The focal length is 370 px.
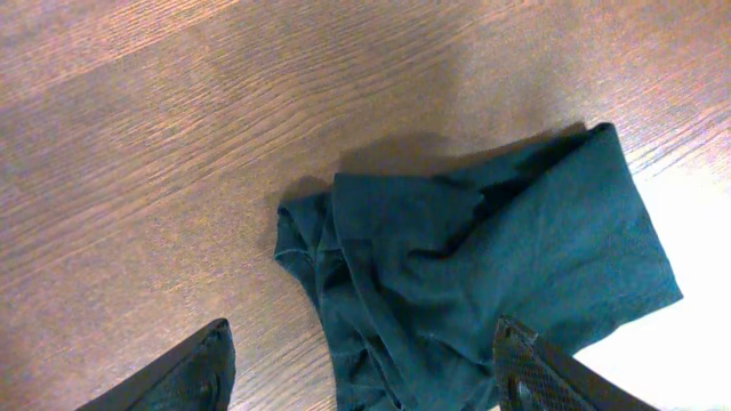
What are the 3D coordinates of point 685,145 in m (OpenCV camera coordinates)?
(0.282, -0.054, 0.324)

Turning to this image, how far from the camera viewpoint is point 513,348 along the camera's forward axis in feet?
0.277

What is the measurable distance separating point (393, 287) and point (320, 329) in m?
0.068

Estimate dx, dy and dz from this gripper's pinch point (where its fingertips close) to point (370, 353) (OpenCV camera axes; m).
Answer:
(0.004, 0.069, 0.163)

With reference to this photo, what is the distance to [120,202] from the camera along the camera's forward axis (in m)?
0.254

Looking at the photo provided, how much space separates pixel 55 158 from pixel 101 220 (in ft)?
0.168

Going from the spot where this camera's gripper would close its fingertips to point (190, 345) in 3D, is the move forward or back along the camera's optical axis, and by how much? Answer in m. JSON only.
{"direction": "back", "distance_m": 0.019}

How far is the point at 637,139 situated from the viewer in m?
0.317

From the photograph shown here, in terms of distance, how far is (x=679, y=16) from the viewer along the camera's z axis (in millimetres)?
323

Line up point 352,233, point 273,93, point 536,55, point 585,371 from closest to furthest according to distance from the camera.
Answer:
point 585,371, point 352,233, point 273,93, point 536,55

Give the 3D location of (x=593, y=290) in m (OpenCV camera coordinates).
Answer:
(0.178, 0.066, 0.288)

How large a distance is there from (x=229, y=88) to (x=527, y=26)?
241 millimetres

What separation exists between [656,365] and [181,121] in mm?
435

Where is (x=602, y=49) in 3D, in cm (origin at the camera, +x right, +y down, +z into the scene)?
(20.0, -13.3, 31.2)

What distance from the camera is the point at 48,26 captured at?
248 mm

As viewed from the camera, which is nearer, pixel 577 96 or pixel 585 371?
pixel 585 371

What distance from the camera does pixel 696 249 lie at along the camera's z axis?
0.325 m

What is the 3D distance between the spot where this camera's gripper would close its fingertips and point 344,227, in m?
0.154

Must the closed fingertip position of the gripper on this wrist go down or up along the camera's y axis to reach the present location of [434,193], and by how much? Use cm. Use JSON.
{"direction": "up", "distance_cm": 4.3}

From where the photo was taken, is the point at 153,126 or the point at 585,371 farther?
the point at 153,126

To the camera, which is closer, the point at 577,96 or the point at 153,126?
the point at 153,126

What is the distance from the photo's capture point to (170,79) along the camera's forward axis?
259 millimetres

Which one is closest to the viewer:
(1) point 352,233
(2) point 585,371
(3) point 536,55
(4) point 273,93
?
(2) point 585,371

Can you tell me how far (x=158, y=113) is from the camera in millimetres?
258

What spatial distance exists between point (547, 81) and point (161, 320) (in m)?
0.348

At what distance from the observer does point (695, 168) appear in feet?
1.066

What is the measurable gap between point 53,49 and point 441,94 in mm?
274
